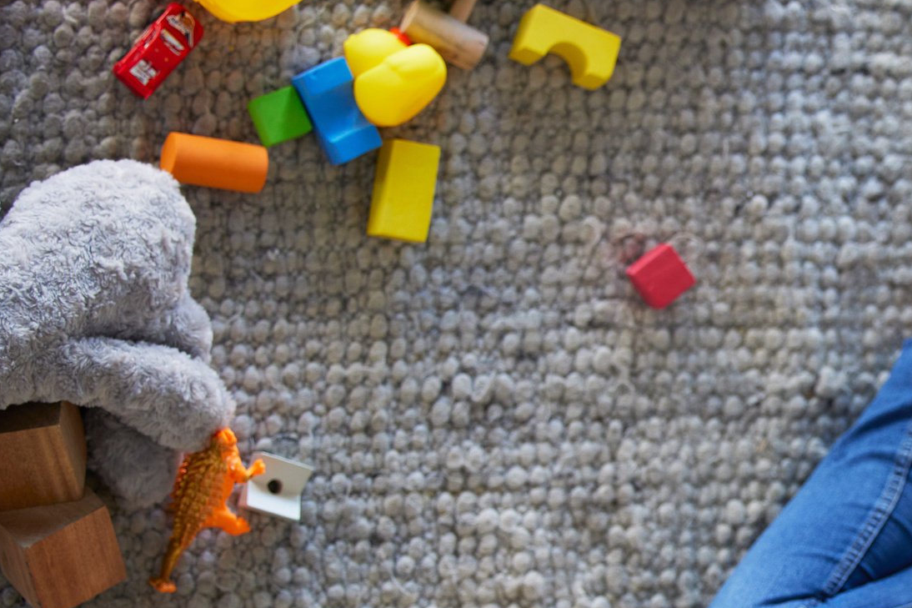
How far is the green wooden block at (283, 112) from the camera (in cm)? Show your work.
Edges: (254, 126), (305, 106)
Real size: about 3.9 cm
Apparent size = sqrt((305 - 254)^2 + (126 - 106)^2) = 55 px
Focal length: about 3840 px
Depth = focal length * real size / apparent size = 3840 * 3.9 / 55 = 272.3 cm
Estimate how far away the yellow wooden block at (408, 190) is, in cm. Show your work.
Edges: (410, 141), (395, 239)
Real size: about 7.1 cm
Apparent size = sqrt((410 - 395)^2 + (239 - 141)^2) = 99 px
Depth = focal length * real size / apparent size = 3840 * 7.1 / 99 = 275.4 cm
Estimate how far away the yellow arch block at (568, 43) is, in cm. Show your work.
Edges: (517, 28), (614, 66)
Real size: about 7.5 cm
Apparent size = sqrt((614 - 517)^2 + (66 - 28)^2) = 104 px
Depth = focal length * real size / apparent size = 3840 * 7.5 / 104 = 276.9 cm
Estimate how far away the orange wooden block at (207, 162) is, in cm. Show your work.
Edges: (160, 154), (267, 171)
Real size: about 7.6 cm
Apparent size = sqrt((267 - 160)^2 + (171 - 154)^2) = 108 px
Depth = focal length * real size / apparent size = 3840 * 7.6 / 108 = 270.2 cm
